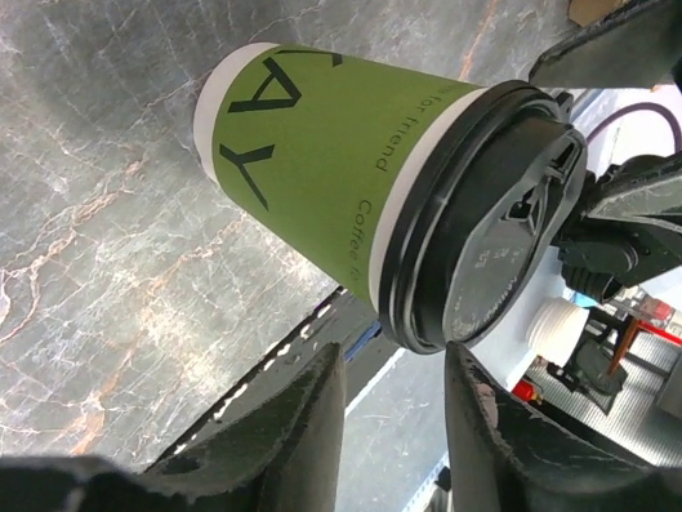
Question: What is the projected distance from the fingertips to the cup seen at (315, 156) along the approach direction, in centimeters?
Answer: About 4.5 centimeters.

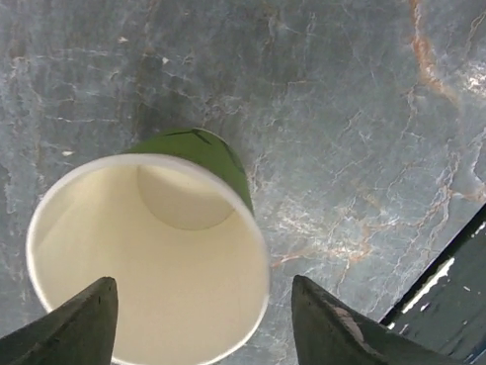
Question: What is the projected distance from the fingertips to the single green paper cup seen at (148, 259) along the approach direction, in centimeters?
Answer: About 4.9 centimeters.

